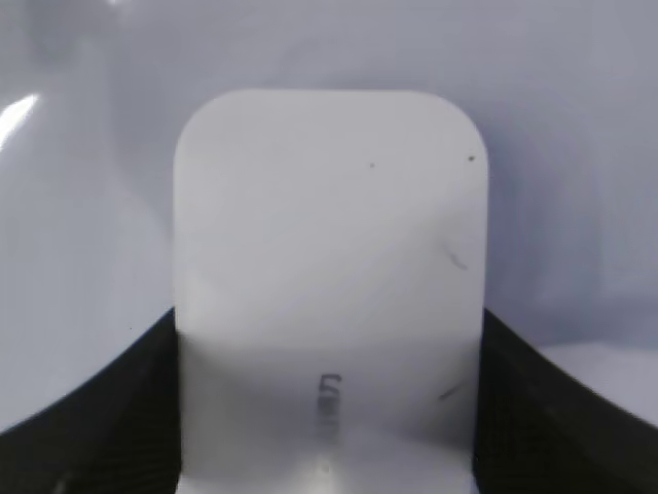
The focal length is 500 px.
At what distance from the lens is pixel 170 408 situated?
0.312ft

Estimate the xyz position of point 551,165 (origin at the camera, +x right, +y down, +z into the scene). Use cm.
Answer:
(5.6, -1.6, 12.9)

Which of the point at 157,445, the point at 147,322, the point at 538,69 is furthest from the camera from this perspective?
the point at 147,322

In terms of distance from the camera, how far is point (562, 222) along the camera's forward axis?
13.2 centimetres

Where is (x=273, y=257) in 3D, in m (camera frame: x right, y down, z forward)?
(-0.011, 0.006, 0.096)

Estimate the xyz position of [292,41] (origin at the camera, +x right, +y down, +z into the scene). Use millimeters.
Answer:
(-10, -49, 133)

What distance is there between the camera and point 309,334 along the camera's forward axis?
97mm

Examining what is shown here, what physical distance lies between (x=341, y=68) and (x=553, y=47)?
0.052 meters

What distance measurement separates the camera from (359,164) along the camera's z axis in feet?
0.311

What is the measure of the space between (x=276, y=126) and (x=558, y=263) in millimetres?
85

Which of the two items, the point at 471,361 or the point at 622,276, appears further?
the point at 622,276

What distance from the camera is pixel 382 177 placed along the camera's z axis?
0.312ft

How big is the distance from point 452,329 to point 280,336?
0.110ft

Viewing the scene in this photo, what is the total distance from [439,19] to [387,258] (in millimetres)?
69

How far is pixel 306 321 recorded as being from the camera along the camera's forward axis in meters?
0.097

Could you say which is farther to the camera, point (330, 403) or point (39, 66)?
point (39, 66)

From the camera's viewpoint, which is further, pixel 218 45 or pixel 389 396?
pixel 218 45

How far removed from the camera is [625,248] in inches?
5.17

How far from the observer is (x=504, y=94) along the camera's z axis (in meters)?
0.128

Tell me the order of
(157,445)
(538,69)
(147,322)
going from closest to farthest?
(157,445), (538,69), (147,322)

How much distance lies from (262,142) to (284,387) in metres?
0.047

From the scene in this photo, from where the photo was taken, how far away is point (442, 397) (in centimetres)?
9.9
